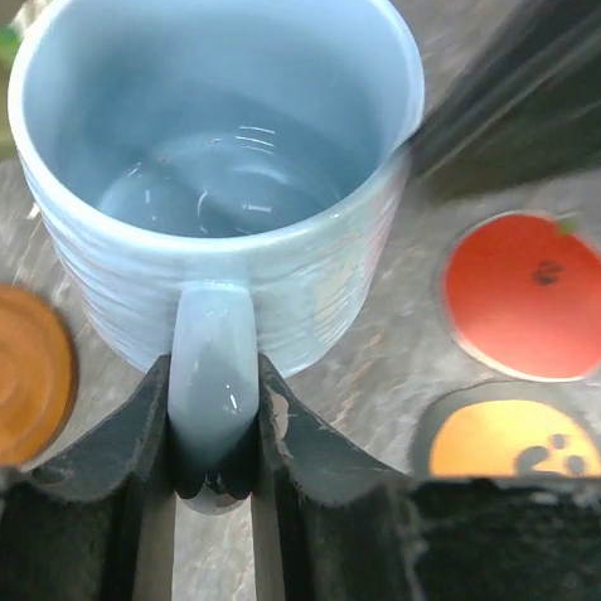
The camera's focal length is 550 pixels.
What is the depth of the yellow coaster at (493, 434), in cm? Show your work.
Actual size ~ 7.8 cm
Opposite edges: (417, 430), (592, 430)
Apparent size = 592 - 417 = 175 px
Depth = focal length * actual size / apparent size = 550 * 7.8 / 175 = 24.5 cm
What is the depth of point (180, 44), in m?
0.149
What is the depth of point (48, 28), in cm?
12.3
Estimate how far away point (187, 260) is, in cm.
10.5
